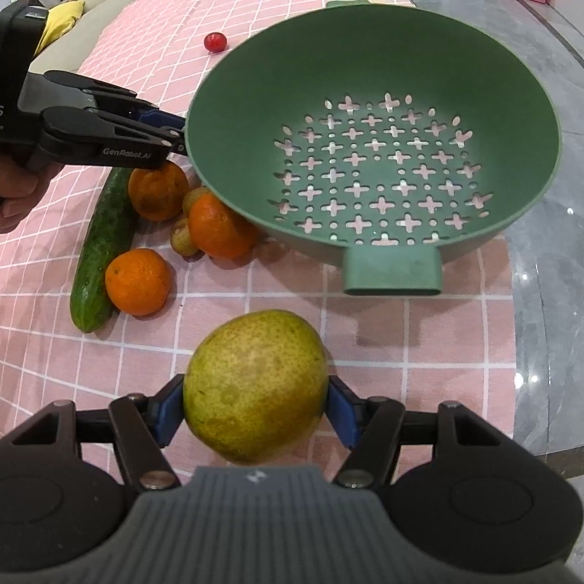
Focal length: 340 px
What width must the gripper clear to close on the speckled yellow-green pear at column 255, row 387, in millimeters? 57 mm
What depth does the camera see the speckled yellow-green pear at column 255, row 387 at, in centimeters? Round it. 11 cm
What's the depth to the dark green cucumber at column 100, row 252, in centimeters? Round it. 23 cm
